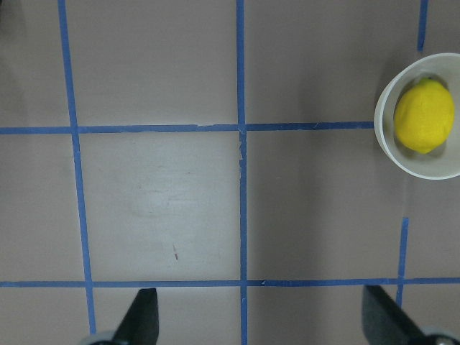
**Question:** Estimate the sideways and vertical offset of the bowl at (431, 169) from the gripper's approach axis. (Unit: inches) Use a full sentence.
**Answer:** To line the gripper up with the bowl at (431, 169) in its own frame, it should move 9.7 inches right and 1.3 inches up.

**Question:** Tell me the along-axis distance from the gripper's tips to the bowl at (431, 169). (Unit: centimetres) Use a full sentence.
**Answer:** The bowl at (431, 169) lies ahead of the gripper tips, along the gripper axis, by 28.3 centimetres.

